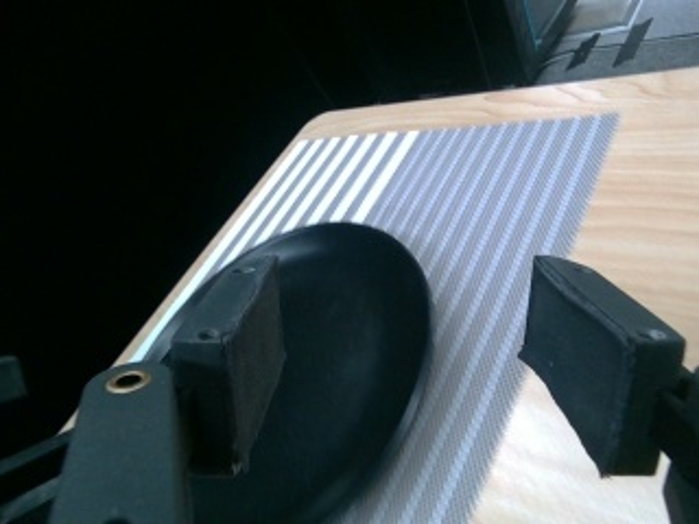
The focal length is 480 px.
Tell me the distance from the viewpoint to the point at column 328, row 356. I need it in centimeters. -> 28.0
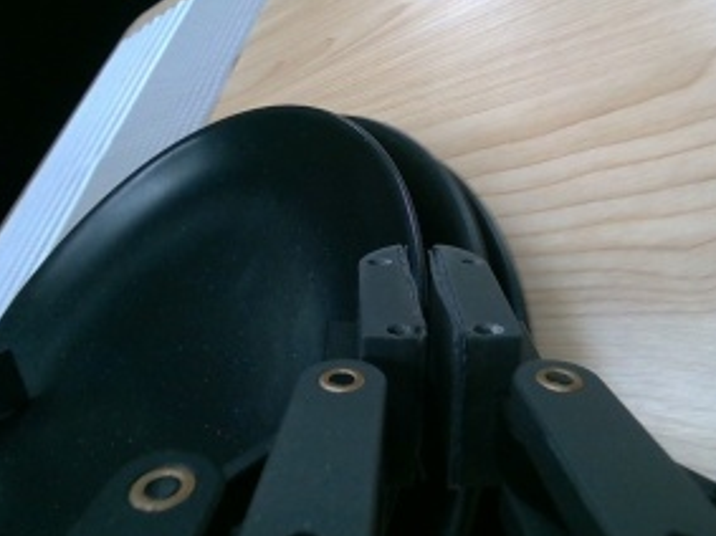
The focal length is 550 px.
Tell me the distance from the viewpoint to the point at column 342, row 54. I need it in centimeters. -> 28.8
